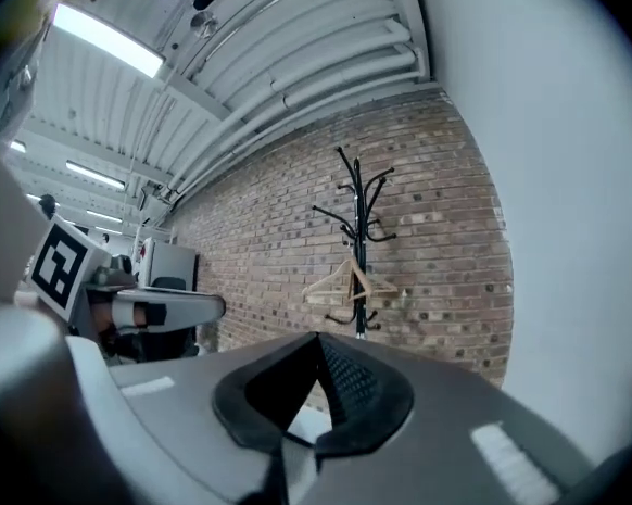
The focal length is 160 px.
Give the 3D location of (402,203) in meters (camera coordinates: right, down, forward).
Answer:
(0.435, -0.248, 0.753)

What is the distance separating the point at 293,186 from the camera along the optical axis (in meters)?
1.130

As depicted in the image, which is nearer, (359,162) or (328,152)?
(359,162)

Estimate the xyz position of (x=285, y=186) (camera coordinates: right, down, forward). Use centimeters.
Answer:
(-23.3, -49.7, 117.3)

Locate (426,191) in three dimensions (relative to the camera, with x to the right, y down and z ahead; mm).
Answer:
(548, -306, 699)

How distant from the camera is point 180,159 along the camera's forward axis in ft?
6.069

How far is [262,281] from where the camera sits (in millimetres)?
1124

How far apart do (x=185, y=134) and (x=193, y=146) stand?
0.216 meters

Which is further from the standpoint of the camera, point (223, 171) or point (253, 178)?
point (223, 171)

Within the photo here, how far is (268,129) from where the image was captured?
122.0cm

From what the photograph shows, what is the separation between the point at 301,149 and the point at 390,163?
2.350 ft

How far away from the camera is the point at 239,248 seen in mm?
1315

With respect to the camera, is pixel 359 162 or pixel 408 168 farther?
pixel 359 162

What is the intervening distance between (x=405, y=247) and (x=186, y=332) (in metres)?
1.643

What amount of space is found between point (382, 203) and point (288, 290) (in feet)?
2.446

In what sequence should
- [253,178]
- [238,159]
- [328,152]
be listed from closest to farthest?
[328,152] < [253,178] < [238,159]

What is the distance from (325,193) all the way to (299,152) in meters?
0.502

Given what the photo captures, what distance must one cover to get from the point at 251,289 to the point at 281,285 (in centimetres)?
30.1

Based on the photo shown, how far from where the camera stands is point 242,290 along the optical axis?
1.214 metres

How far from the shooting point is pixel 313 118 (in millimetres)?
1177

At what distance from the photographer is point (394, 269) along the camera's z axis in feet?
2.373

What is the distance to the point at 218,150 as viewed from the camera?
141.0 cm

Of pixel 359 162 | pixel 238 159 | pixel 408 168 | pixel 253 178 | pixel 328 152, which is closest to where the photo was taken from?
pixel 408 168
